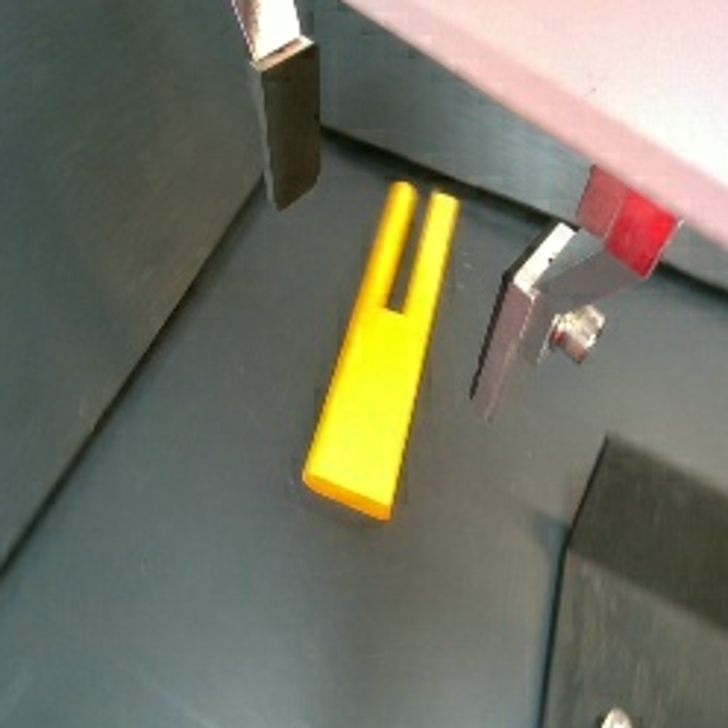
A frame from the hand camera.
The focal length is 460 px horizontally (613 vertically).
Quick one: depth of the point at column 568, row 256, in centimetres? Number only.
10.3
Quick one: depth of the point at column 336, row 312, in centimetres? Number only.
25.0
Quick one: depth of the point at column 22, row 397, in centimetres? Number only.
18.6
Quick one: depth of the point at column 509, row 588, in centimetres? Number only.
19.3
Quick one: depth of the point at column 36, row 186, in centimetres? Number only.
19.4
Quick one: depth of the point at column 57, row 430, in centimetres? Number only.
19.4
